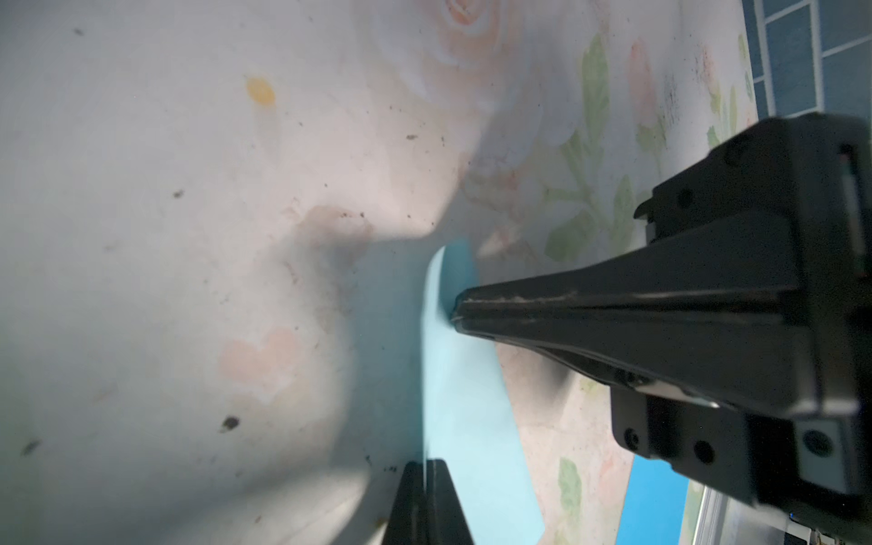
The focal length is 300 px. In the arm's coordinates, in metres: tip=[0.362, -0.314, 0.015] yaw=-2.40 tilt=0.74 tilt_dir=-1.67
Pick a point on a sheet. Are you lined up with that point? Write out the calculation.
Sheet: pixel (464, 405)
Spot straight below the gripper: (422, 461)
Offset right in the image ≈ 0.019 m
Offset up in the image ≈ 0.013 m
Image right, in the arm's axes = (cos(yaw), sin(yaw)) = (cos(-2.40), sin(-2.40)) = (-0.737, -0.675)
Image up, in the arm's axes = (-sin(yaw), cos(yaw)) = (0.675, -0.737)
Move = offset right × image right + offset up × image up = 0.019 × (-0.737, -0.675) + 0.013 × (0.675, -0.737) = (-0.005, -0.022) m
New position = tip + move = (0.362, -0.314) + (-0.005, -0.022) = (0.357, -0.336) m
Distance to move = √((-0.005)² + (-0.022)²) = 0.023 m
Lined up (within 0.02 m)? 0.023 ≥ 0.02, so no
